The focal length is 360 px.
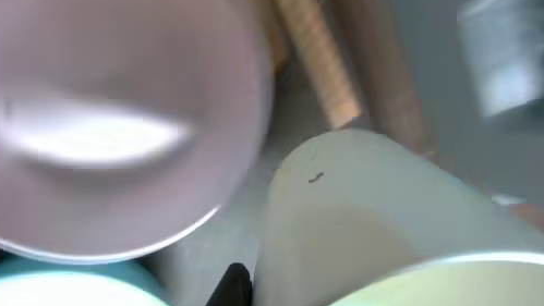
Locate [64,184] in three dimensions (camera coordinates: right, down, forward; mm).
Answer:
(-99, 15, 161)

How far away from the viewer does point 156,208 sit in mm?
152

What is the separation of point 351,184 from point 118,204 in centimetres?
11.2

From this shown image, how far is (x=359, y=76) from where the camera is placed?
0.668ft

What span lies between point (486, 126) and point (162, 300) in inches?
6.83

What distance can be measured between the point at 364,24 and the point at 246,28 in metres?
0.07

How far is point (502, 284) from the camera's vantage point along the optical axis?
99 mm

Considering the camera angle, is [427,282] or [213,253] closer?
[427,282]

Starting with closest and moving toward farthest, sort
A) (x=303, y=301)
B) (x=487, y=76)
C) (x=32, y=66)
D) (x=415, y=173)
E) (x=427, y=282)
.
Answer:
1. (x=303, y=301)
2. (x=415, y=173)
3. (x=427, y=282)
4. (x=32, y=66)
5. (x=487, y=76)

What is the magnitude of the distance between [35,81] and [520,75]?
0.705 feet

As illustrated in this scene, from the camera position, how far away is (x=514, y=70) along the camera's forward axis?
16.3 cm

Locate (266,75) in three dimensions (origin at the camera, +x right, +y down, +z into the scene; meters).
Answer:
(-0.003, -0.041, 0.187)

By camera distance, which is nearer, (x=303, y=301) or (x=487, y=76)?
(x=303, y=301)

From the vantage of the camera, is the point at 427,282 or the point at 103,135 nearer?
the point at 427,282

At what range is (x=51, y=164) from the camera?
0.518 feet

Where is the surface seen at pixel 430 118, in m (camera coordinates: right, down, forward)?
(0.091, -0.020, 0.210)

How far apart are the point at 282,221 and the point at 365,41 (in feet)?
0.47

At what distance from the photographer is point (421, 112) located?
21.4 centimetres

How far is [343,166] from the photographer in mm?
106

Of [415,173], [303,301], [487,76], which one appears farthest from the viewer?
[487,76]

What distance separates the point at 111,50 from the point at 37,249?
0.09 metres

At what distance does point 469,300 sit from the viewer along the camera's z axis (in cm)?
10.6

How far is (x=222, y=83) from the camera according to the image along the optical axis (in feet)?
0.59
